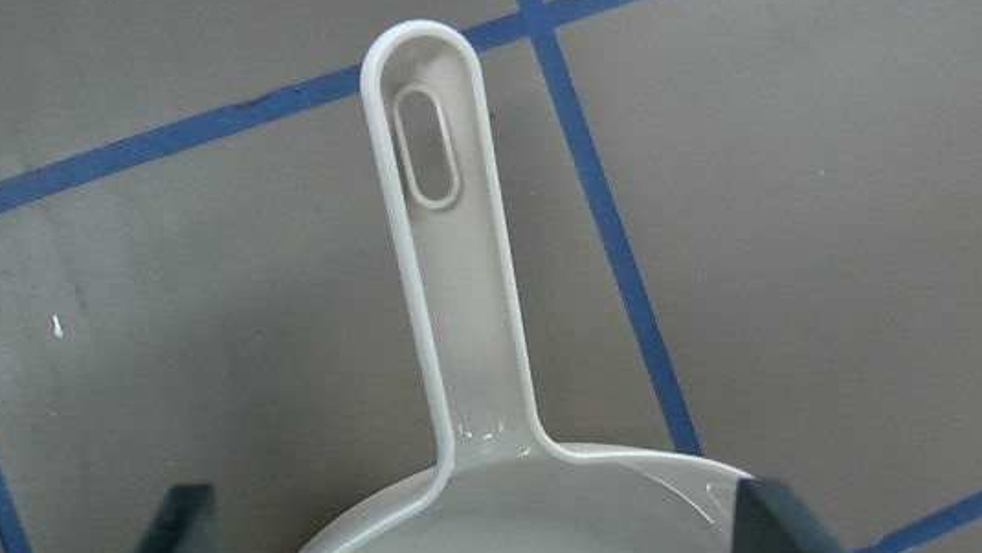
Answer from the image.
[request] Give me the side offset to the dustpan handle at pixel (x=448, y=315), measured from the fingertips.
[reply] 0.2 cm left
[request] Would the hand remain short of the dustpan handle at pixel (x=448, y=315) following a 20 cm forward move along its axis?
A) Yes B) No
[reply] B
